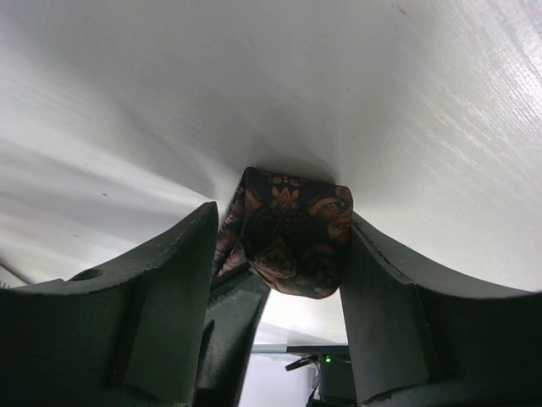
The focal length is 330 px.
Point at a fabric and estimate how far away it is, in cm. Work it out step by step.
Pixel: (284, 228)
Endpoints: (274, 288), (297, 178)
Apparent span = √((297 − 274)² + (288 − 178)²) = 112 px
Real span ≈ 4.6 cm
Depth = focal length × real span ÷ apparent span = 330 × 4.6 ÷ 112 = 13.6 cm
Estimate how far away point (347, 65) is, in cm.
10.1
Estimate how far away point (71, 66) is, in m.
0.113
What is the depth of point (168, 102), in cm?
12.0
